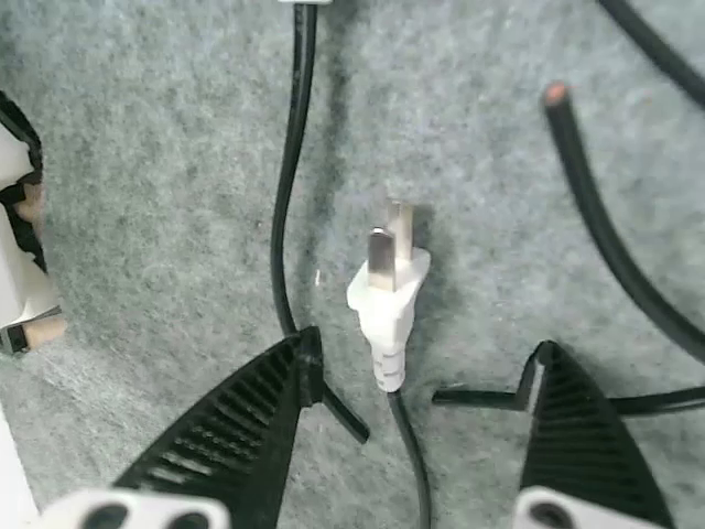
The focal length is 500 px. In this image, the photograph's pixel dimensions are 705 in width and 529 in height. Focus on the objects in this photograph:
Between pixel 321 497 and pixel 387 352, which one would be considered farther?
pixel 321 497

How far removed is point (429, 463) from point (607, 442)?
0.07 m

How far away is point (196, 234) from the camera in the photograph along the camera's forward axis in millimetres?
154

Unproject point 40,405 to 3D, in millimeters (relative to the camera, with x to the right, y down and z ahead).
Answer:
(-158, 69, 244)

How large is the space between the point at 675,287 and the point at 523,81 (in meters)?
0.05

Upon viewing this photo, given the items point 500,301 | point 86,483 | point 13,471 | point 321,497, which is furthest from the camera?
point 13,471

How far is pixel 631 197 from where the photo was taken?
0.331ft

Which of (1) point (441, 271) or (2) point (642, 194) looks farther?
(1) point (441, 271)

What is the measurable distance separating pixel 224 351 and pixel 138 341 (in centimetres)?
4.2

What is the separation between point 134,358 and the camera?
194 millimetres

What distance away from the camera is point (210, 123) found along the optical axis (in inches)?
5.32

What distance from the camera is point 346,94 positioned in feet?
0.38

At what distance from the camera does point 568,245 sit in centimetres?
11.0

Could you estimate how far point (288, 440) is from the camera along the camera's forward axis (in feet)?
0.34

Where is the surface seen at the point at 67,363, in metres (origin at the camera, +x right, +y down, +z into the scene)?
(-0.128, 0.043, 0.216)

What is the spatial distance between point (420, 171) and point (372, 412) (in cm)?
7.9

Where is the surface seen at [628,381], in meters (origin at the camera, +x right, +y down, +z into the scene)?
(0.062, 0.027, 0.117)

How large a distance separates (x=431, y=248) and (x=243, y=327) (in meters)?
0.07

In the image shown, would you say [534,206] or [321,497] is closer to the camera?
[534,206]

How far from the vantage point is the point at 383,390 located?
0.492 ft

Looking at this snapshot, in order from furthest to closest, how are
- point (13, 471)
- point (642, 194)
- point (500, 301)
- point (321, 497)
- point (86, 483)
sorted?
point (13, 471) > point (86, 483) > point (321, 497) > point (500, 301) > point (642, 194)

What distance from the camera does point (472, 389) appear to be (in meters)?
0.14

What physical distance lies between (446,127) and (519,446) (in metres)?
0.09
